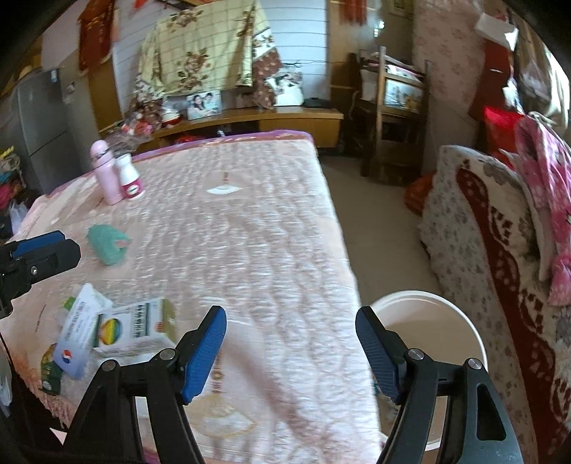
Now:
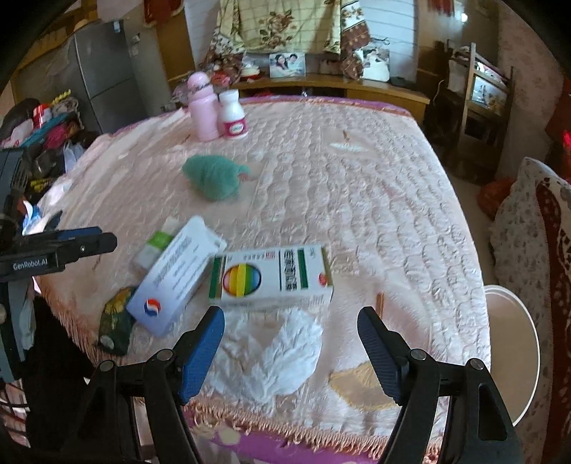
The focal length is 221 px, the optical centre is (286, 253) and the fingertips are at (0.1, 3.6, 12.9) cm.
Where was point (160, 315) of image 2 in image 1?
[71, 362]
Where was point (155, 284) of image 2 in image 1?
[66, 339]
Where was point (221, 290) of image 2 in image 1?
[100, 341]
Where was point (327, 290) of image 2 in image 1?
[162, 335]
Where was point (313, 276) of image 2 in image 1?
[153, 324]
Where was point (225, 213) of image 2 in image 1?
[114, 275]
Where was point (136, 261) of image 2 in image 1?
[59, 322]
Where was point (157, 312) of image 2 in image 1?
[70, 360]
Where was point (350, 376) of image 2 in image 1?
[195, 406]
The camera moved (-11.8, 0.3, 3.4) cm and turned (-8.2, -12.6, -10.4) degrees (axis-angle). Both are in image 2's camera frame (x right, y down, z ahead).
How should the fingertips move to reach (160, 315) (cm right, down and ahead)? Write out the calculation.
Same point in image 1: (71, 362)
Lens distortion: too large to triangulate
Depth by eye ≈ 17.3 cm
Right of the camera ≈ -11.7 cm
Down from the camera ≈ 5.7 cm
From the fingertips = (right, down, depth) - fingertips = (-11.7, 5.7, 17.3) - (0.1, 3.6, 12.9) = (-11.8, 2.1, 4.4) cm
Would closing now pinch that exact spot? no
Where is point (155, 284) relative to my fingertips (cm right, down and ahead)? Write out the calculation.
Same point in image 1: (66, 339)
Lens distortion: too large to triangulate
Depth by eye ≈ 18.0 cm
Right of the camera ≈ -12.4 cm
Down from the camera ≈ 2.9 cm
From the fingertips = (right, down, depth) - fingertips = (-12.4, 2.9, 18.0) - (0.1, 3.6, 12.9) = (-12.5, -0.7, 5.1) cm
Would closing now pinch that exact spot? no
